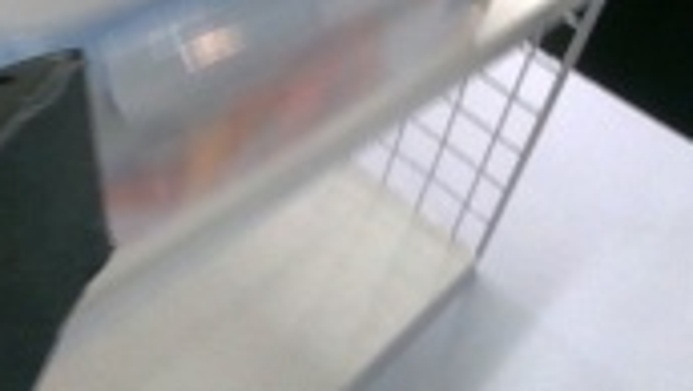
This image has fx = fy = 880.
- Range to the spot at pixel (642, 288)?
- 0.504 m
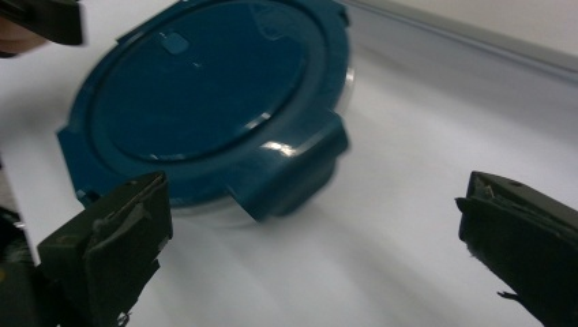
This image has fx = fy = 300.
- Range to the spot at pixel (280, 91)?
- 0.127 m
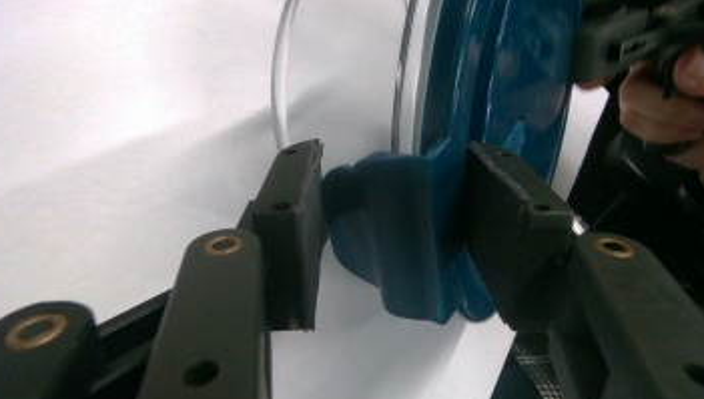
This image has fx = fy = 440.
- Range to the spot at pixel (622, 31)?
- 0.176 m
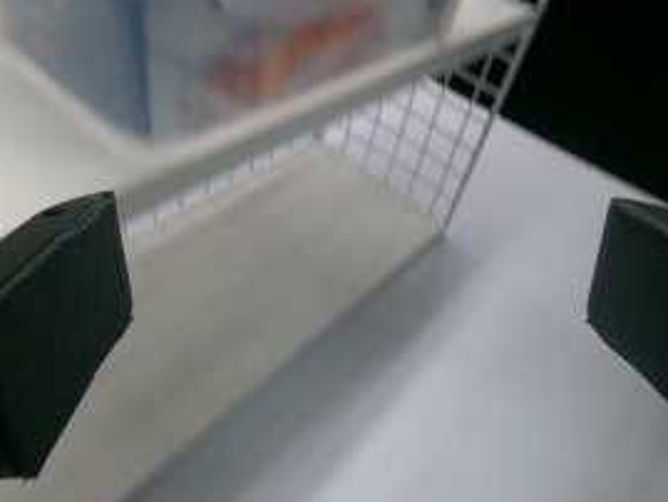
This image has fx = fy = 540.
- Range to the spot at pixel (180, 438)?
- 0.297 m
